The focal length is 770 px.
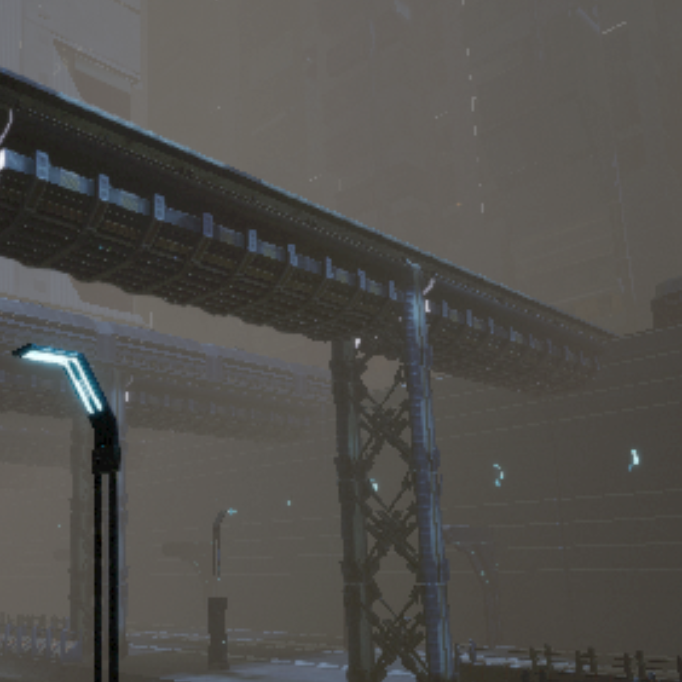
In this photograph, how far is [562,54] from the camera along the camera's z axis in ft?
164

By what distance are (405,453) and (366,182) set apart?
3934 cm

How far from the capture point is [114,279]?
17483mm

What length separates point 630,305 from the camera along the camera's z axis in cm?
4748

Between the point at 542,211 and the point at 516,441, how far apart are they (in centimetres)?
2222

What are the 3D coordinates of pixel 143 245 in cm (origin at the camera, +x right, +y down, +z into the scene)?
(-414, -193, 1586)

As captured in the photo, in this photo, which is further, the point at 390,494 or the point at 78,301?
the point at 78,301

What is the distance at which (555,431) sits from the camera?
33130 mm

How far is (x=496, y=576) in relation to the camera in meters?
33.3

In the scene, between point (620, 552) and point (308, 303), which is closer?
point (308, 303)

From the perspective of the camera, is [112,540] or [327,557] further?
[327,557]

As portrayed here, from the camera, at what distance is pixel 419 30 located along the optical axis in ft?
201

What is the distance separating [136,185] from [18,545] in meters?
53.0

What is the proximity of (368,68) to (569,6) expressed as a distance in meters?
14.4

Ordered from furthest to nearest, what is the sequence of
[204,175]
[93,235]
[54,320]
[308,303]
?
[54,320]
[308,303]
[204,175]
[93,235]

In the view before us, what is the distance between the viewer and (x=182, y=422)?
34851 millimetres

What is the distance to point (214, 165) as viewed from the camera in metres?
16.8

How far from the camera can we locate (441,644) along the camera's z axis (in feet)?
66.3

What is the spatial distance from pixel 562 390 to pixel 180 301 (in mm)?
18681

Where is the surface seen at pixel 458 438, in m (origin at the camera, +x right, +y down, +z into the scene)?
(5.06, 4.58, 35.83)

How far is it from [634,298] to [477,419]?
677 inches

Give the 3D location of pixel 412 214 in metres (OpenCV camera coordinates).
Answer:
(4.39, -8.27, 54.67)

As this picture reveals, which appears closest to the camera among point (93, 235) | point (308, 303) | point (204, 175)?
point (93, 235)
